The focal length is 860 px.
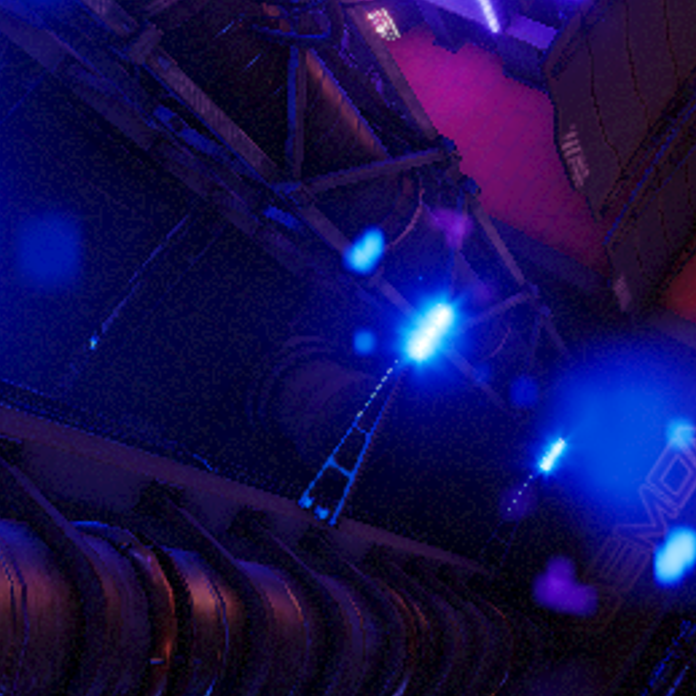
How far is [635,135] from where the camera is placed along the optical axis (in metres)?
13.1

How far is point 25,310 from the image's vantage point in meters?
14.9

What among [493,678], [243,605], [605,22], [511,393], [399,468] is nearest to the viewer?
[243,605]

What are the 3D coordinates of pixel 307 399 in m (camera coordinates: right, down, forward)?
(-0.77, 1.23, 20.45)

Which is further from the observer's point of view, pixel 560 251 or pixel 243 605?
pixel 560 251

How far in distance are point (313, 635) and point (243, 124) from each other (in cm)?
550

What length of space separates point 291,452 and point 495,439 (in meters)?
5.32

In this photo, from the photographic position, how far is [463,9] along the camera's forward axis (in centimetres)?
1918

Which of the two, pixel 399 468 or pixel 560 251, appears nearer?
pixel 560 251

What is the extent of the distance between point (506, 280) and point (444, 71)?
8268 mm

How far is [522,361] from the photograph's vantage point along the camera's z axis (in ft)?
59.5

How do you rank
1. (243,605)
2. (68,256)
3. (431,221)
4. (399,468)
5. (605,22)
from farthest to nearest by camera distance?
(399,468) → (68,256) → (431,221) → (605,22) → (243,605)

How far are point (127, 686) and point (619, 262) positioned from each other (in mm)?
11679

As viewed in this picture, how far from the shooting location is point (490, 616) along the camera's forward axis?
14.4 m

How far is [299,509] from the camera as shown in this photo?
11136 mm

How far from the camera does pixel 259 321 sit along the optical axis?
19.2 metres

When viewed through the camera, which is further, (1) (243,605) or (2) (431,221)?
(2) (431,221)

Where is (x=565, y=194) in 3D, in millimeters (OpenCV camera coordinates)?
(5160, -3551, 19595)

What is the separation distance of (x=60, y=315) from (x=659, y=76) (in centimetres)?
1049

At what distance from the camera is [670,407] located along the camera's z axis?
1888 centimetres

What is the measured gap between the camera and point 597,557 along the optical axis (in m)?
18.5

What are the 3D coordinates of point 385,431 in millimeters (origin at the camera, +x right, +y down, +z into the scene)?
(1065, 2075, 21186)

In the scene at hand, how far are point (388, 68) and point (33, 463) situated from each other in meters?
6.06
